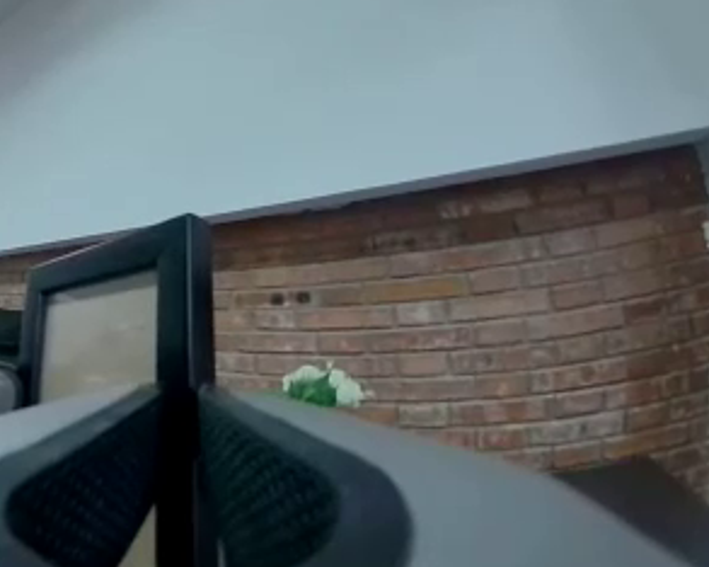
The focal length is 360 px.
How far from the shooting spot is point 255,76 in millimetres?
887

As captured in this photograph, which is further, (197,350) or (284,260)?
(284,260)

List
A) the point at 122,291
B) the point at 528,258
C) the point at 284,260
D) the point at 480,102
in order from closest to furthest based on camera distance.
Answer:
the point at 122,291 < the point at 480,102 < the point at 528,258 < the point at 284,260

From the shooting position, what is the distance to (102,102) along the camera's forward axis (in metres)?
0.987

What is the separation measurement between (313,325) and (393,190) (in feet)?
1.297

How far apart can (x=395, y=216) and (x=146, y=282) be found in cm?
88.7

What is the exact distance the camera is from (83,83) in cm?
101.2

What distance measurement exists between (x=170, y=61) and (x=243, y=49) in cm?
27.8

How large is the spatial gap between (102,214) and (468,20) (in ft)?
3.899

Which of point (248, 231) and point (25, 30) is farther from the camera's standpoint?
point (25, 30)

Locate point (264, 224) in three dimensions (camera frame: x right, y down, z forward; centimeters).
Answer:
(-24.6, -16.5, 101.9)

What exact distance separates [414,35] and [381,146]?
30.1 cm

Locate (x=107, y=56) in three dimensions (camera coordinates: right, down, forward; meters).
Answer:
(-0.874, -0.867, 0.994)

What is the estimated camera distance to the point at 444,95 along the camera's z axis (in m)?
0.808

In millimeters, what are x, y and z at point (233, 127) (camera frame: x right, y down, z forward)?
(-303, -420, 894)

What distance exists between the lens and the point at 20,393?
0.111m

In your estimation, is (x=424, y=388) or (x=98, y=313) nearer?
(x=98, y=313)

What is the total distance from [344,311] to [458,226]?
0.344 metres

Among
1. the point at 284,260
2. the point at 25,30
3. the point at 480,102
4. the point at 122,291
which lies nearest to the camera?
the point at 122,291

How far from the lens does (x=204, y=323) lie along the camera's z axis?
112mm

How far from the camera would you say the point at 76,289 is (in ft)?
0.360

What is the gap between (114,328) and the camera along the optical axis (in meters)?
0.108

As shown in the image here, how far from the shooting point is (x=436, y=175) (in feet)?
2.662
